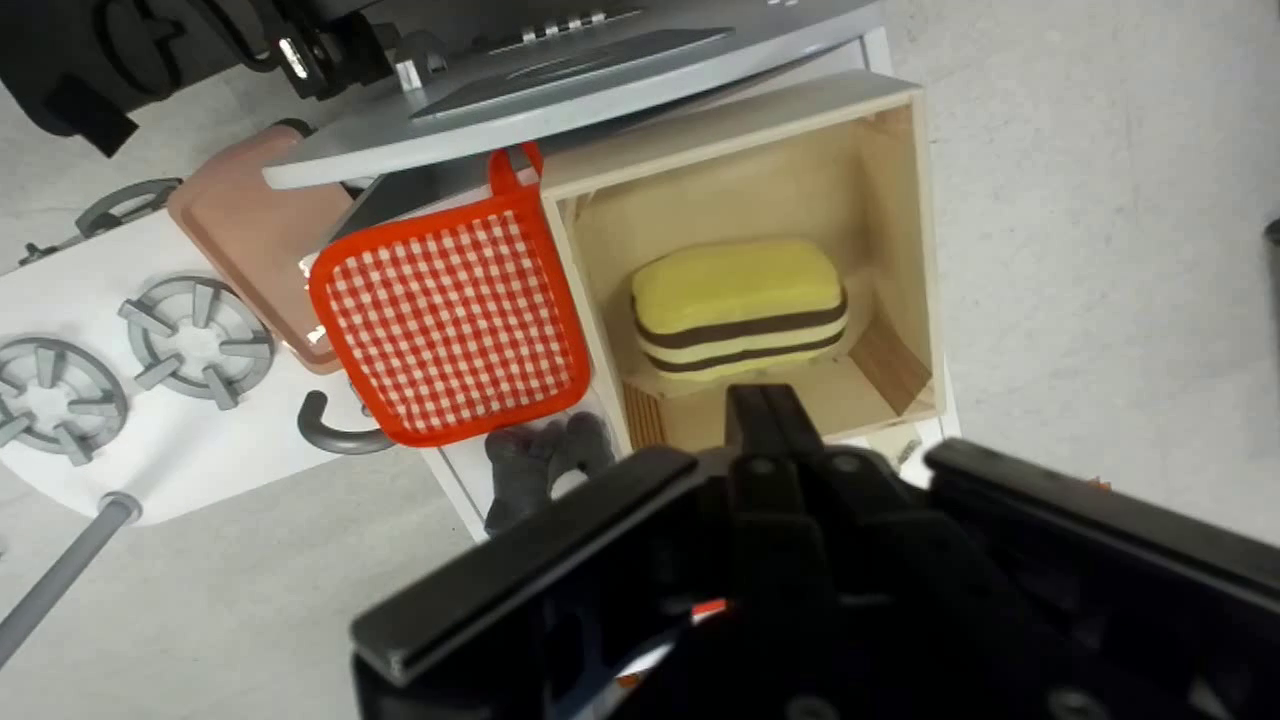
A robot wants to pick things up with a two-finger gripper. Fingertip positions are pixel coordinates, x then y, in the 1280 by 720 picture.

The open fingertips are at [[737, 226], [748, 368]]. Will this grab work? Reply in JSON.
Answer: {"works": true}

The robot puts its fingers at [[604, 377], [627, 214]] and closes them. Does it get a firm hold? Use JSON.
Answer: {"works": false, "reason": "slips"}

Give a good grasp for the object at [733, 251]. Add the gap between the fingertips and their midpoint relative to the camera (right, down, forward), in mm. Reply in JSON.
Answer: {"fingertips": [[729, 221], [743, 374]], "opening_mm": 71, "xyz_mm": [42, -25, 312]}

